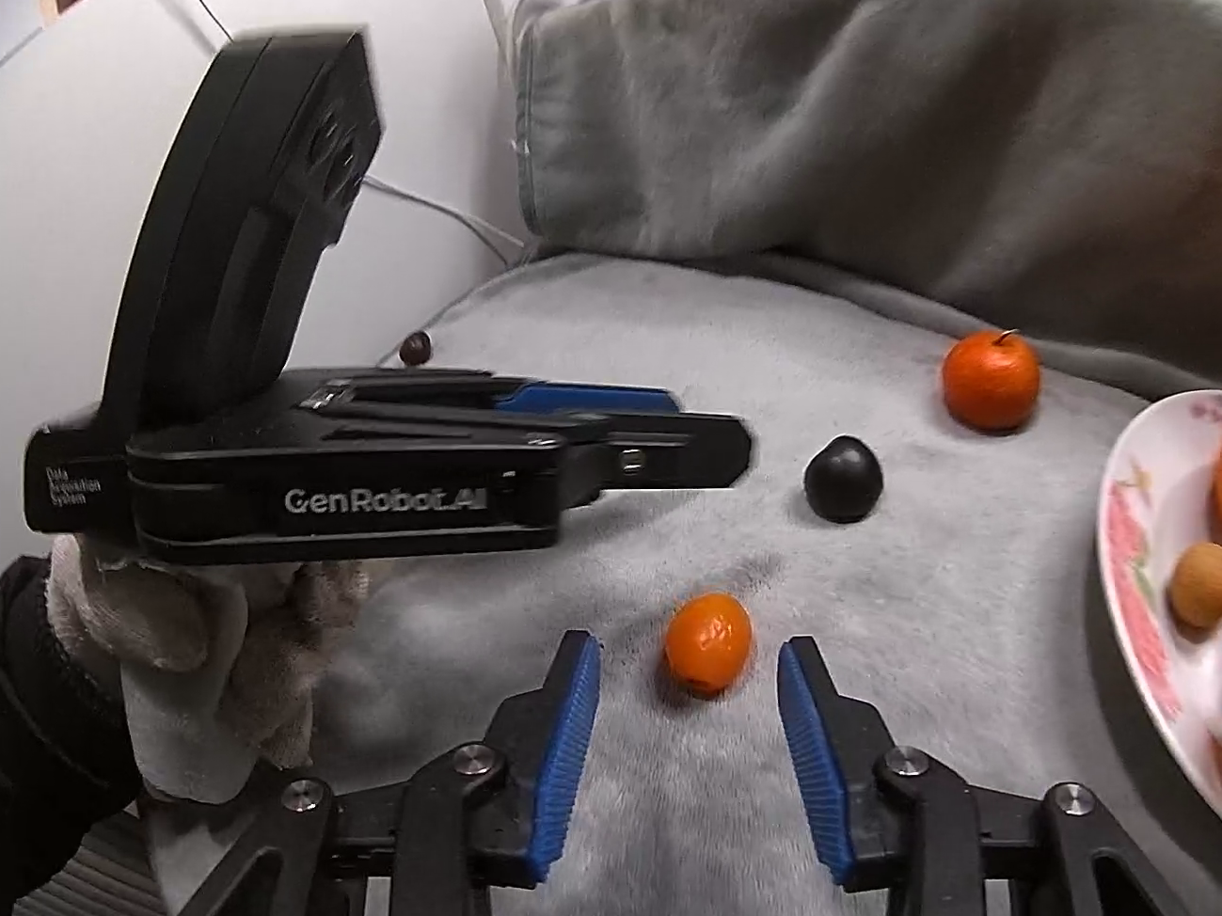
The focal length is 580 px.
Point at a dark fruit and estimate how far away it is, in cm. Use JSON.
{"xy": [843, 481], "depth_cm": 18.4}
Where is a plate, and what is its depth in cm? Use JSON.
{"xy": [1156, 510], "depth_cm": 14.0}
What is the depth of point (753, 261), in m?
0.319
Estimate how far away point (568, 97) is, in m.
0.312
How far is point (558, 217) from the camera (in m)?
0.362
